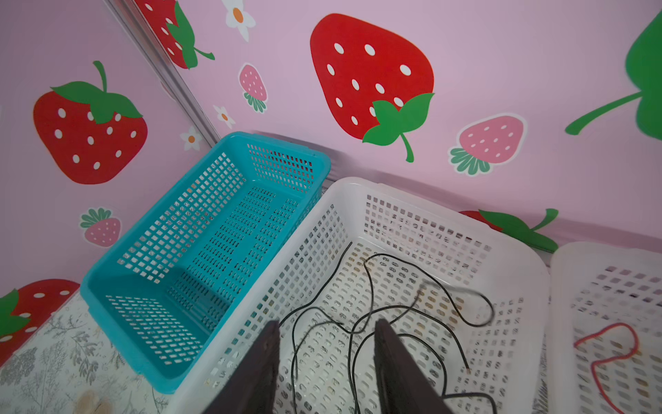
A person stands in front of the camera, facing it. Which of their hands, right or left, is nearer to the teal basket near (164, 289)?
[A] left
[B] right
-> B
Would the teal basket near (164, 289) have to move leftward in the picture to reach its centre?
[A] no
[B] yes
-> A
